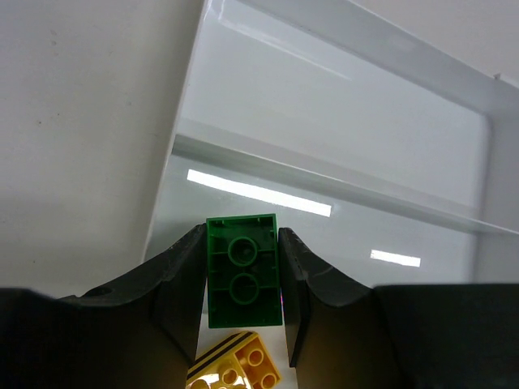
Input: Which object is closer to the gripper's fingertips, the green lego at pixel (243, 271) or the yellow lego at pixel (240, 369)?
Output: the green lego
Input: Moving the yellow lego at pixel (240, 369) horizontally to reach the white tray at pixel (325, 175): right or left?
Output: right
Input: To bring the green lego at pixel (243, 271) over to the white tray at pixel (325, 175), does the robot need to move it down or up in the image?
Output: up
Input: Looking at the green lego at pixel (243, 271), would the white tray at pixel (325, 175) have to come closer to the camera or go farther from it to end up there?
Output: closer
